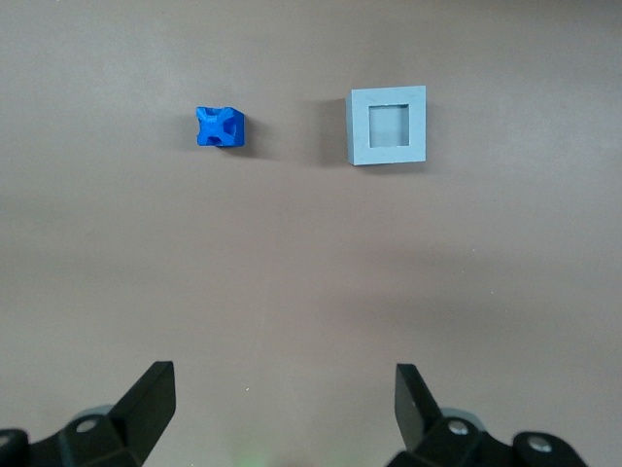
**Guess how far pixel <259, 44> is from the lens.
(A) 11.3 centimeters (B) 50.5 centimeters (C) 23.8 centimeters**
(B)

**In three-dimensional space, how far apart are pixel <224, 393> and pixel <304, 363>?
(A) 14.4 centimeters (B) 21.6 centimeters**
(A)

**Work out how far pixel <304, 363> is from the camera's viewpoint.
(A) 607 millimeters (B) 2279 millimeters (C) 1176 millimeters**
(A)

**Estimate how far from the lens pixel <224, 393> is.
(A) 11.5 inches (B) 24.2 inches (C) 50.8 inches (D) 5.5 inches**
(B)

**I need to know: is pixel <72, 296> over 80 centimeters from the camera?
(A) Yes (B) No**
(B)

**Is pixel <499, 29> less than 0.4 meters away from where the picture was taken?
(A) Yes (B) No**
(B)

